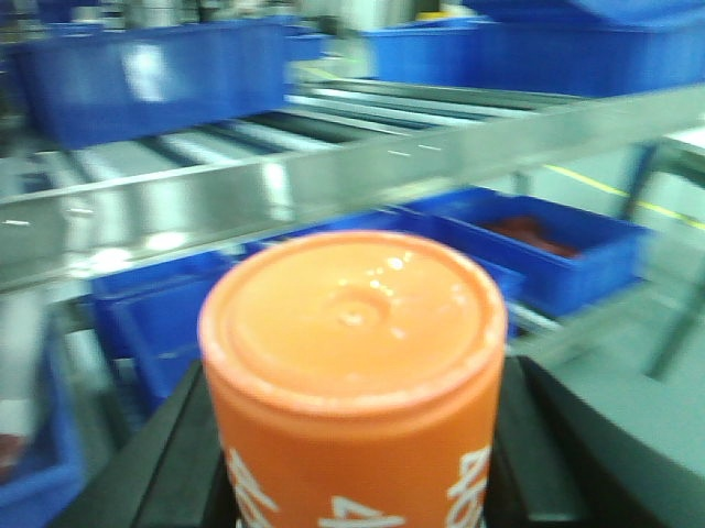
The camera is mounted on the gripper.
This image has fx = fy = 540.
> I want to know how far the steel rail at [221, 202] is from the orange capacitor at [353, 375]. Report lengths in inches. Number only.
24.8
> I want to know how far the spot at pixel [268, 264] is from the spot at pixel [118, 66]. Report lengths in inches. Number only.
35.3
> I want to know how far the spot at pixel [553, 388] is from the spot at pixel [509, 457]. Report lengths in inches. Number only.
0.7
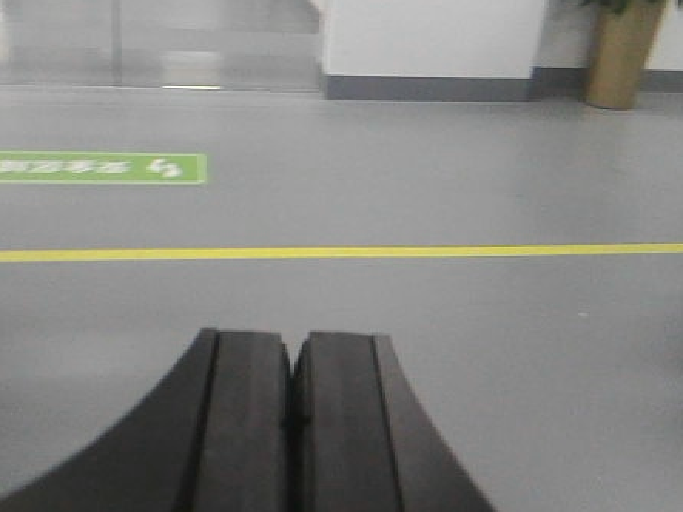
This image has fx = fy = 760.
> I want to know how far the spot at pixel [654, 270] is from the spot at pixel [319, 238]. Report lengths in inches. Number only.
37.6
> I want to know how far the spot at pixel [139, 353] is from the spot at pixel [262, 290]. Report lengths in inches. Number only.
15.9
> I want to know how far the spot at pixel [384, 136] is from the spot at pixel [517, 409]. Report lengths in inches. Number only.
70.2
